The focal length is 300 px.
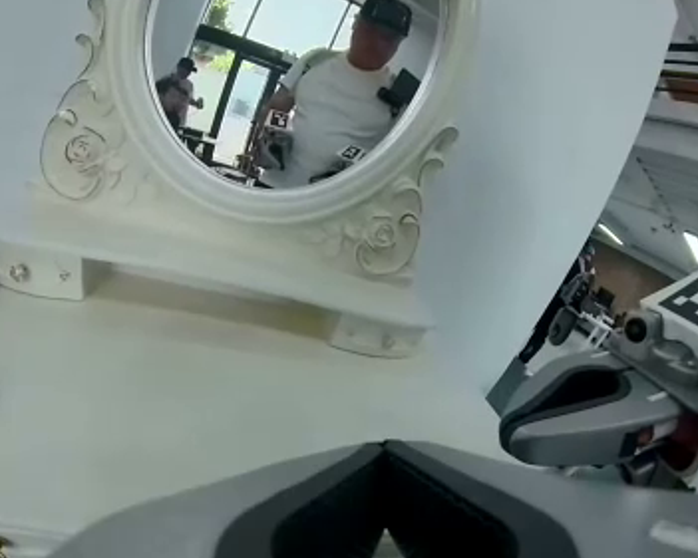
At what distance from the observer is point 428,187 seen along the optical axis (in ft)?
1.743

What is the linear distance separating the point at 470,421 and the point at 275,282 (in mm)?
389

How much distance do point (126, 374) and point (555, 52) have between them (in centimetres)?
89.6

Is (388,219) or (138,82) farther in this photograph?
(388,219)

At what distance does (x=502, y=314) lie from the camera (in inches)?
28.86

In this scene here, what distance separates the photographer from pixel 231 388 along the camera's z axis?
0.350 meters

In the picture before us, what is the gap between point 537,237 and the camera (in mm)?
649

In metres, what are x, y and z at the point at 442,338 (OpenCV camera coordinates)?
(0.234, 0.149, 0.718)

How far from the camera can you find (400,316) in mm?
498

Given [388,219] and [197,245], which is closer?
[197,245]

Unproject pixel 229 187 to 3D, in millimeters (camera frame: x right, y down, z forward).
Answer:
(-190, -147, 458)

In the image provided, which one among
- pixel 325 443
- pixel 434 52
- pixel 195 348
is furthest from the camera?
pixel 434 52

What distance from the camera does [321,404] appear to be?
14.96 inches

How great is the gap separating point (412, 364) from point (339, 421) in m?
0.217

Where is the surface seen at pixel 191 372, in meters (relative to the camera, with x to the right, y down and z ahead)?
(-0.199, 0.115, 0.346)

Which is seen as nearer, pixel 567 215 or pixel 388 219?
pixel 388 219

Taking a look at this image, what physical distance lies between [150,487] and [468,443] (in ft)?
1.354

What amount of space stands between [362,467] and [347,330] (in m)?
0.403

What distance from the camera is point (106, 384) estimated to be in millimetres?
274

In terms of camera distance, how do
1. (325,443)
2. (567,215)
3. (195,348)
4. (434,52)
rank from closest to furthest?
(325,443) → (195,348) → (434,52) → (567,215)

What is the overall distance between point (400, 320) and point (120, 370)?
1.327 feet

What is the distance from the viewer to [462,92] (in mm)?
470

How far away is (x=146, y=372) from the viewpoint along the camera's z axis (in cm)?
31.5
